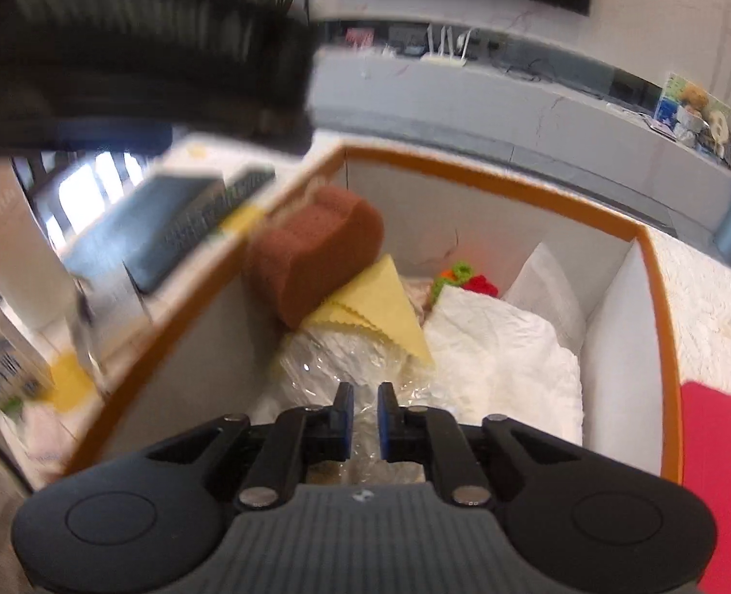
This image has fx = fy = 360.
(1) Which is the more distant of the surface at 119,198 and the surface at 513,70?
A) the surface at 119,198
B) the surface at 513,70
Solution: B) the surface at 513,70
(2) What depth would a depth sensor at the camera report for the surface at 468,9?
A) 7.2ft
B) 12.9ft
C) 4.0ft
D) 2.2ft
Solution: C) 4.0ft
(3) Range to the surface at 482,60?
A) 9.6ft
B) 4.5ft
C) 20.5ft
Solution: B) 4.5ft
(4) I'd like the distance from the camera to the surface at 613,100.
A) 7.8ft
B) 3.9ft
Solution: B) 3.9ft
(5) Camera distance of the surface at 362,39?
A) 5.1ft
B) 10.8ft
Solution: A) 5.1ft
